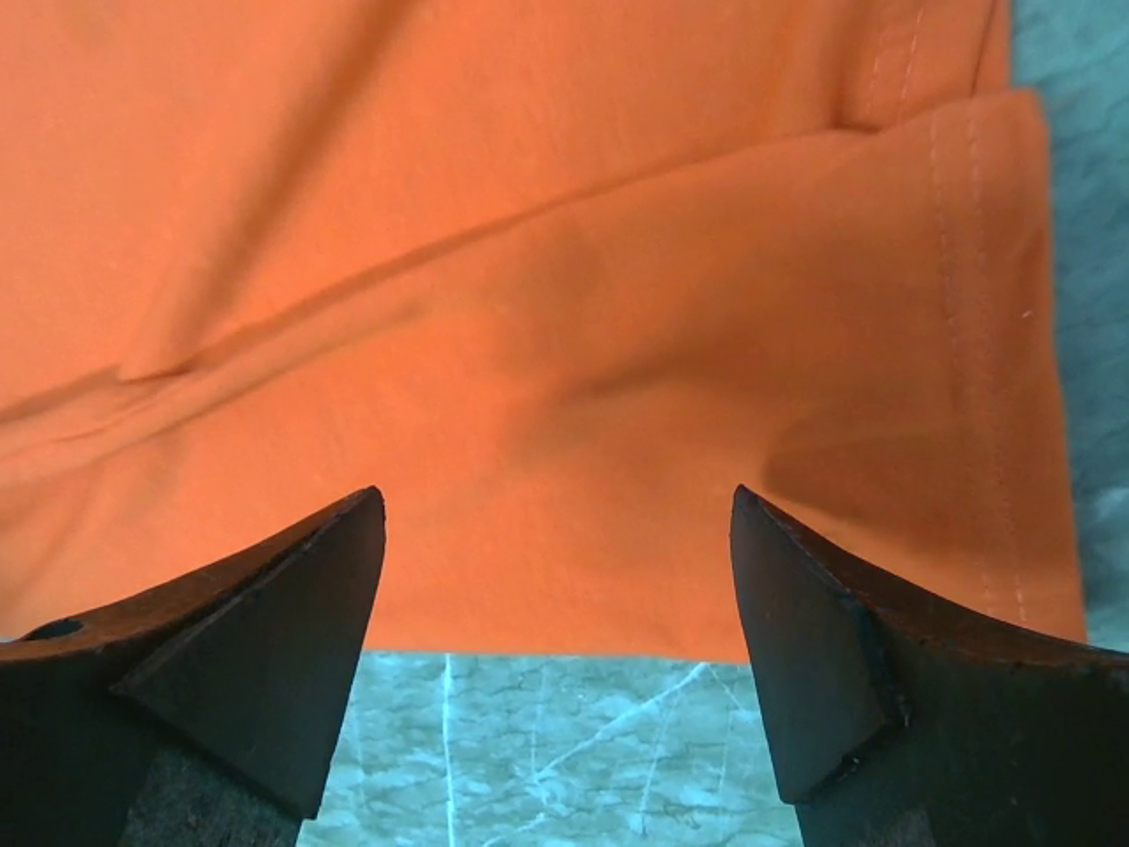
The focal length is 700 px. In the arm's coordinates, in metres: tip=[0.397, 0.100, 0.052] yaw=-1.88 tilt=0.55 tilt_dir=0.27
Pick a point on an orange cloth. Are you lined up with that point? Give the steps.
Orange cloth: pixel (554, 272)
Going straight down, the gripper lands at: (603, 437)
Error right in the picture ≈ -0.012 m
Error up in the picture ≈ 0.042 m
Picture right, in the arm's axes = (cos(yaw), sin(yaw)) = (cos(-1.88), sin(-1.88)) = (-0.304, -0.953)
Picture up, in the arm's axes = (-sin(yaw), cos(yaw)) = (0.953, -0.304)
Move = error right × picture right + error up × picture up = -0.012 × (-0.304, -0.953) + 0.042 × (0.953, -0.304) = (0.044, -0.001) m
New position = tip + move = (0.397, 0.100) + (0.044, -0.001) = (0.441, 0.099) m
Length of the move = √(0.044² + (-0.001)²) = 0.044 m
Lined up (within 0.02 m)? 0.044 ≥ 0.02, so no
